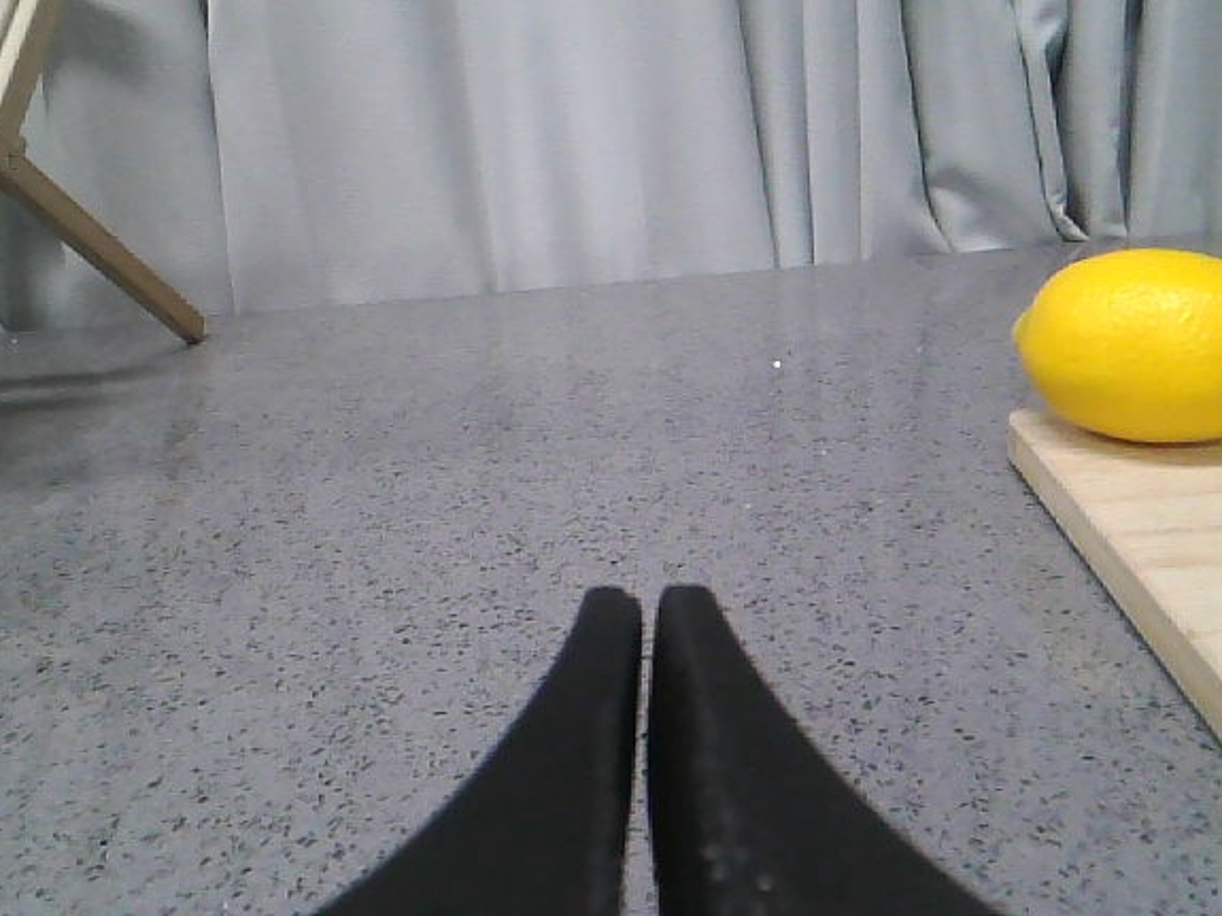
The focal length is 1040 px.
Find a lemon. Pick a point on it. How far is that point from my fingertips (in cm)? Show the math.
Where the fingertips would meet: at (645, 661), depth ≈ 11.6 cm
Lemon: at (1150, 343), depth ≈ 32.6 cm
Ahead = object depth - fingertip depth = 32.6 - 11.6 = 21.0 cm
Right of the fingertips ≈ 15.5 cm
Down from the fingertips ≈ -3.9 cm
Total distance = sqrt(ahead^2 + right^2 + down^2) = sqrt(21.0^2 + 15.5^2 + (-3.9)^2) = 26.4 cm
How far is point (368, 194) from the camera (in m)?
0.71
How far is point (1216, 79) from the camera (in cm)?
68.6
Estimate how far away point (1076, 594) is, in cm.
30.9
